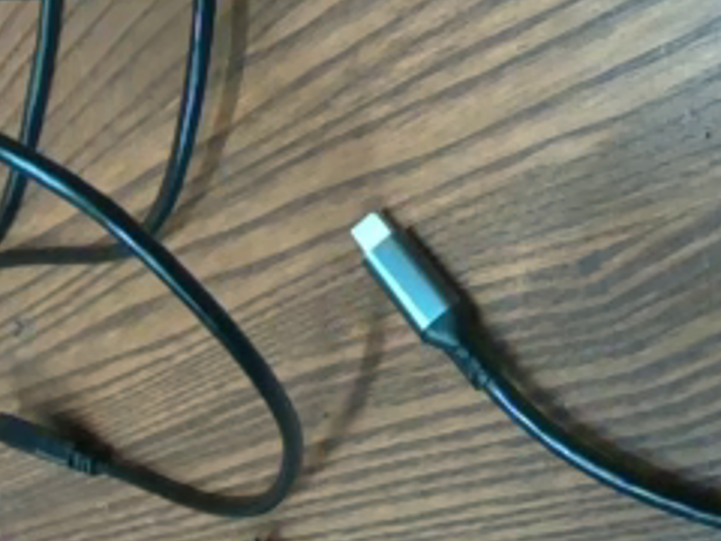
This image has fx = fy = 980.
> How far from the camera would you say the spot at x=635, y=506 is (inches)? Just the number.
7.4
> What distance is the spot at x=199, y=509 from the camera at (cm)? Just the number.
27.2
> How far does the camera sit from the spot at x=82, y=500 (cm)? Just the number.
31.0
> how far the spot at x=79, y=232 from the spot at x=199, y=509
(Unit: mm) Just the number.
84
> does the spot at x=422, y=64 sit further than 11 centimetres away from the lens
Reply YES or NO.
YES
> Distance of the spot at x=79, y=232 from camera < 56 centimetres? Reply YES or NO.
YES
